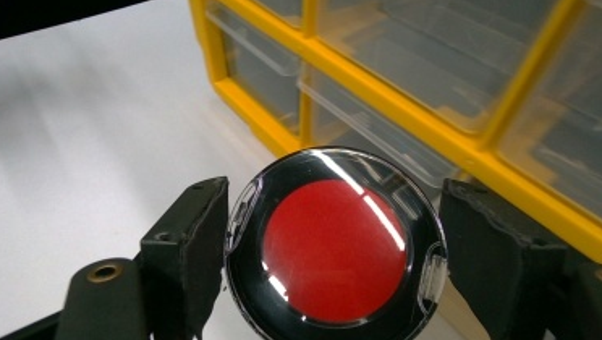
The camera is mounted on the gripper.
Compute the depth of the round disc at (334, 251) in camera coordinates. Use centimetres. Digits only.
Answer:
8.4
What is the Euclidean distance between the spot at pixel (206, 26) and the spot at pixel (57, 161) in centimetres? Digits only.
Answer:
17.9
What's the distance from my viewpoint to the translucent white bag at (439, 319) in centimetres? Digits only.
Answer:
not in this picture
